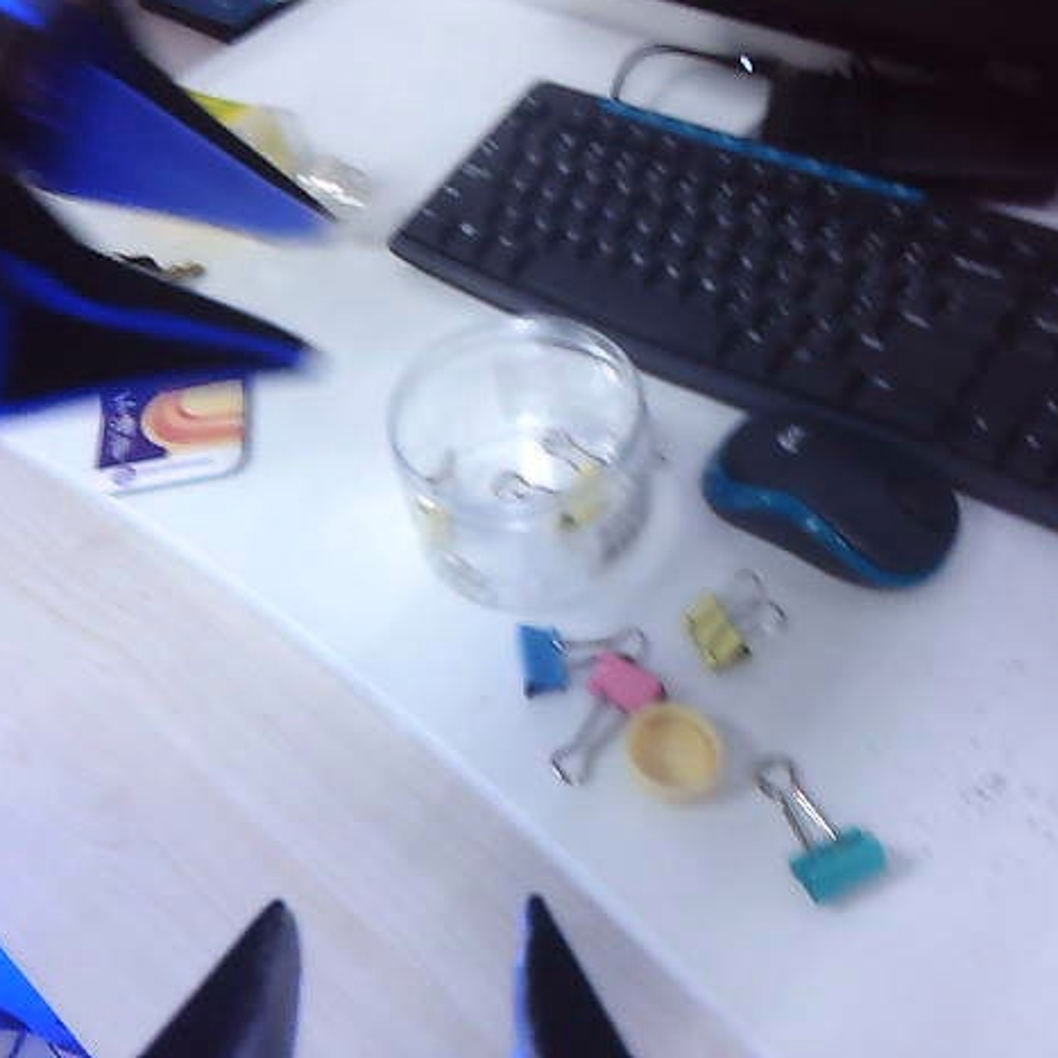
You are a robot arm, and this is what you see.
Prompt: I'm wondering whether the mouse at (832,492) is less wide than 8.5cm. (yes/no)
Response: yes

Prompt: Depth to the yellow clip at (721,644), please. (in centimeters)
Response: 37.8cm

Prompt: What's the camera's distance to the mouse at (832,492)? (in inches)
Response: 15.1in

